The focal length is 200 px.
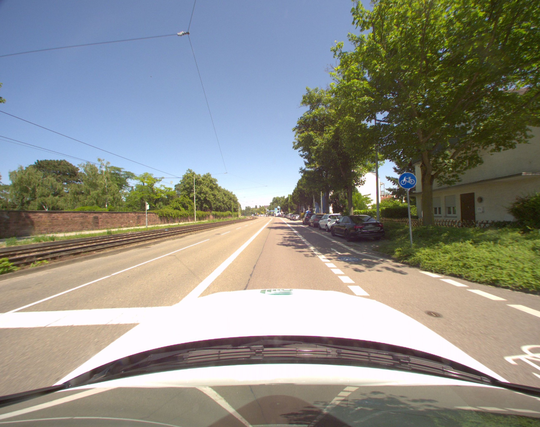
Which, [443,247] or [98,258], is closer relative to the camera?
[443,247]

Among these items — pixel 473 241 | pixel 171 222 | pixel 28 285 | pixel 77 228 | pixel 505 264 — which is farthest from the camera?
pixel 171 222

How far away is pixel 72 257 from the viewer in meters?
8.08

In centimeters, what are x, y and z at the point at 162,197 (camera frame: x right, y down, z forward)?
(-3027, -384, 5504)

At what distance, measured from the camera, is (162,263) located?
6.94 m

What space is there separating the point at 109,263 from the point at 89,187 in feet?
150

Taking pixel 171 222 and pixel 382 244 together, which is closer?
pixel 382 244

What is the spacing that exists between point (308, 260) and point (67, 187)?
68.8 metres

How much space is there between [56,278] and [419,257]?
10.4m

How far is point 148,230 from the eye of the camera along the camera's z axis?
22610 millimetres

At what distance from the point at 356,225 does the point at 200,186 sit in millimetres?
60251

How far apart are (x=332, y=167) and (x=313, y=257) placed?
1505 centimetres

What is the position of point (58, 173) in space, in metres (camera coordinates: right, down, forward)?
(-57.73, -10.22, 54.21)

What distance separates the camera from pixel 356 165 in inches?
715

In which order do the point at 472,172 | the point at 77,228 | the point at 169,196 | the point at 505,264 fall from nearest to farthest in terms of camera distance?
the point at 505,264, the point at 472,172, the point at 77,228, the point at 169,196

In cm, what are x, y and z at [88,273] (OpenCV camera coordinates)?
(-545, 177, 594)

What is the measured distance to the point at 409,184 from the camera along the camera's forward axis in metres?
7.25

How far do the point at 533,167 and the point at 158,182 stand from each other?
237 feet

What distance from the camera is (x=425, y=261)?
576 centimetres

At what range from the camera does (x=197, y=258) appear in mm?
7314

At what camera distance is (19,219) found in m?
15.9

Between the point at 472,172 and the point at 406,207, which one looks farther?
the point at 406,207

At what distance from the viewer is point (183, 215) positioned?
43545mm
